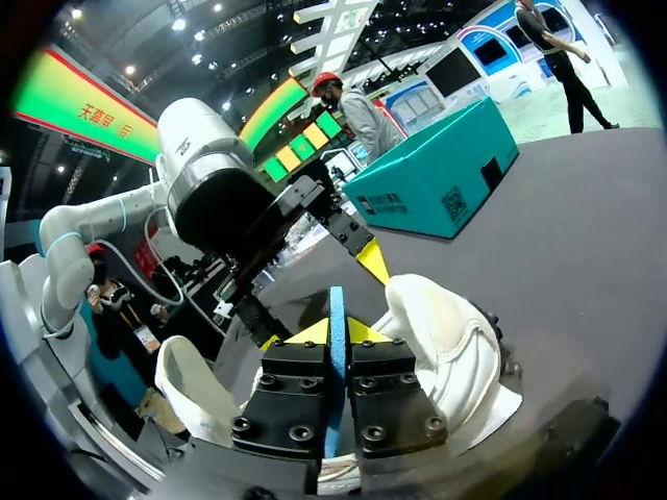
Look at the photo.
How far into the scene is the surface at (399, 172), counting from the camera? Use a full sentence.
The camera is separated from the surface at (399, 172) by 0.30 meters.
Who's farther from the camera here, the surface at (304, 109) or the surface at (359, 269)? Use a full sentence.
For the surface at (304, 109) versus the surface at (359, 269), the deeper object is the surface at (304, 109).
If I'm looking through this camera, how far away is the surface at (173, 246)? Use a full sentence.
From where the picture was taken, the surface at (173, 246) is about 4.00 meters away.
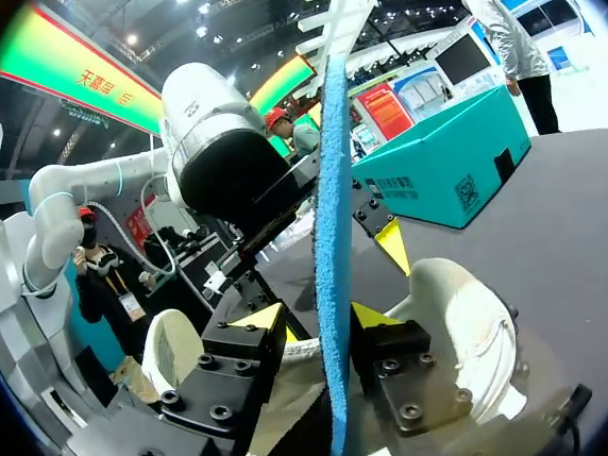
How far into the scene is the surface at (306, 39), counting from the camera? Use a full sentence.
The camera is separated from the surface at (306, 39) by 5.38 meters.
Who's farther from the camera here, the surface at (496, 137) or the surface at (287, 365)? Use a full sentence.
For the surface at (496, 137) versus the surface at (287, 365), the deeper object is the surface at (496, 137).
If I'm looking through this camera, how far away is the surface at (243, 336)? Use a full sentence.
From where the picture was taken, the surface at (243, 336) is about 0.08 meters away.
